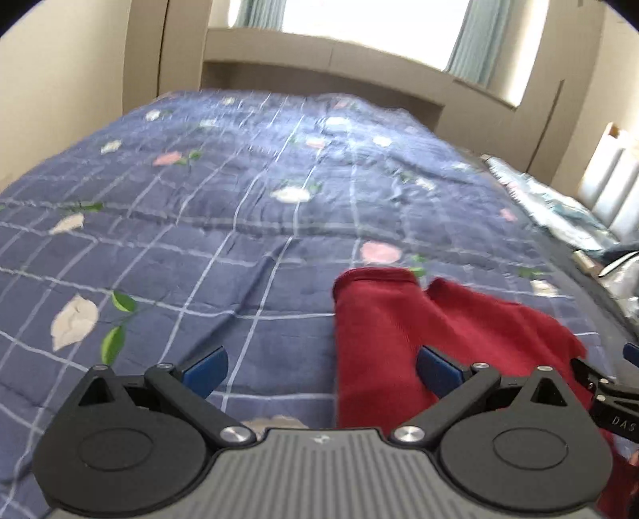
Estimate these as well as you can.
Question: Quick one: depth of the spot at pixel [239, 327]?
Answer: 21.1 centimeters.

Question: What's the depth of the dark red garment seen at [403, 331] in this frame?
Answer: Looks like 16.6 centimeters.

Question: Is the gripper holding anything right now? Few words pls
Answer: No, the jaws are open and empty

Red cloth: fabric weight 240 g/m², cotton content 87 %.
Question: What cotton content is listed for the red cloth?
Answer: 87 %

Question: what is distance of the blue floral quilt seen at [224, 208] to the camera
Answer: Somewhere near 32.7 centimeters.

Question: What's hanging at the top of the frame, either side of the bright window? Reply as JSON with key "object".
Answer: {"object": "curtains"}

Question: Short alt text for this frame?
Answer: Open gripper over a bed with red cloth

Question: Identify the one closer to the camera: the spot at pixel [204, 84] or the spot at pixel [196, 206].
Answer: Closer: the spot at pixel [196, 206]

